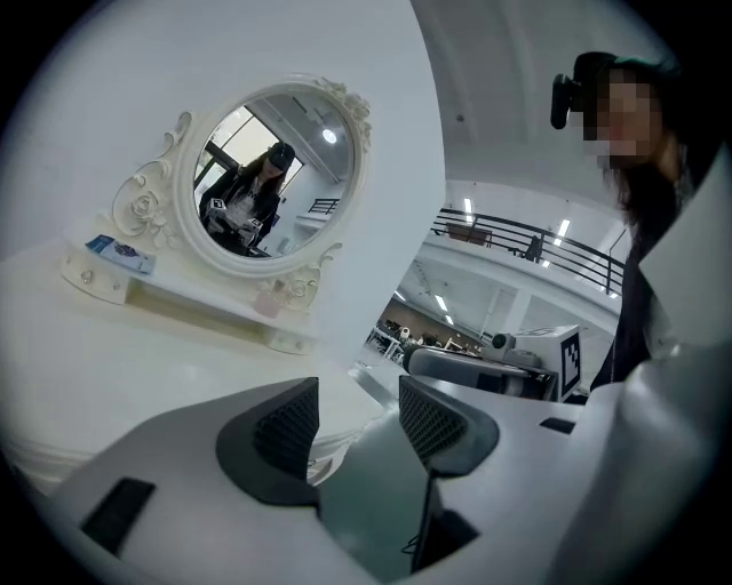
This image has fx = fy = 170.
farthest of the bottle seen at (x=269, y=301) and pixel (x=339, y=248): pixel (x=339, y=248)
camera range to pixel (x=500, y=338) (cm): 15.7
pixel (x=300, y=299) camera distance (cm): 59.8
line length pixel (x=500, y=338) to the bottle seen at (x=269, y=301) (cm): 50.7
